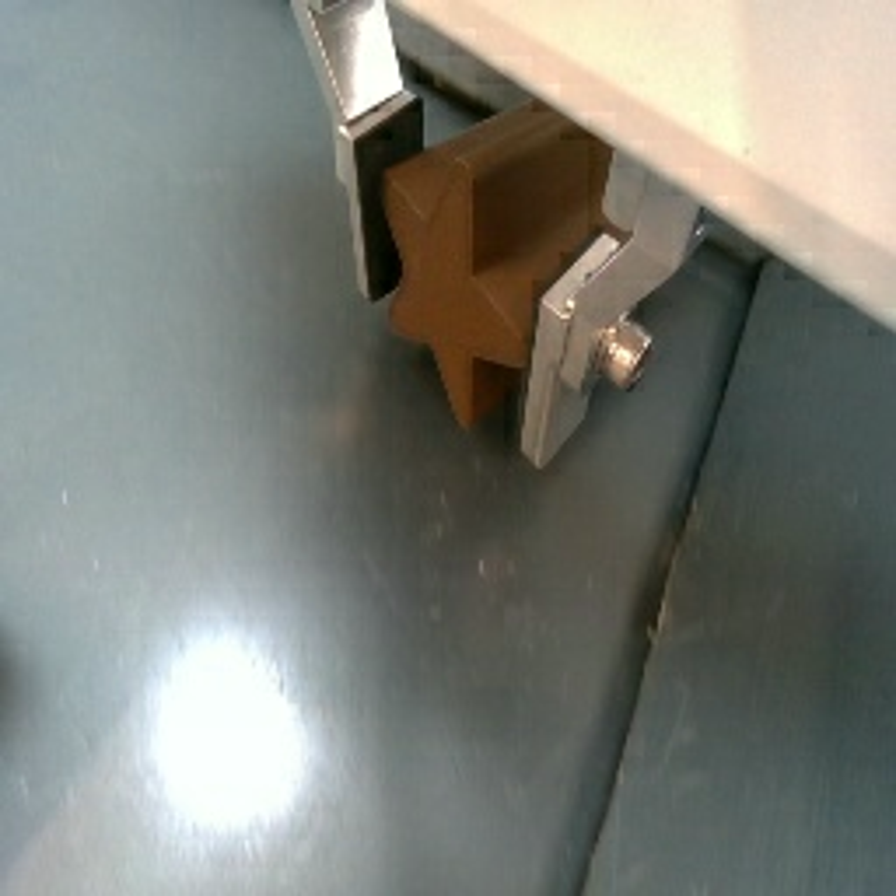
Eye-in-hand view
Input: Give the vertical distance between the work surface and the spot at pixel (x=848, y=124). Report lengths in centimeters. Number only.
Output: 9.8
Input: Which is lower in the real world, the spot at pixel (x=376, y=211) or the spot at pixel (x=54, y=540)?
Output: spot at pixel (x=54, y=540)
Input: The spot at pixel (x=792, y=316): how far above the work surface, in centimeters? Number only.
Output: 1.9
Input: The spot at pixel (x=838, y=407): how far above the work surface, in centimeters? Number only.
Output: 3.0
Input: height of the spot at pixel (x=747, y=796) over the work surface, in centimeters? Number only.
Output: 2.7
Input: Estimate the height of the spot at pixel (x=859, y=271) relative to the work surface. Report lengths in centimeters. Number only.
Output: 9.0
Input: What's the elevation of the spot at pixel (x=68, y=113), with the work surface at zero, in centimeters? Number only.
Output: 0.0
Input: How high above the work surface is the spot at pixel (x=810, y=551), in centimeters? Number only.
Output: 3.0
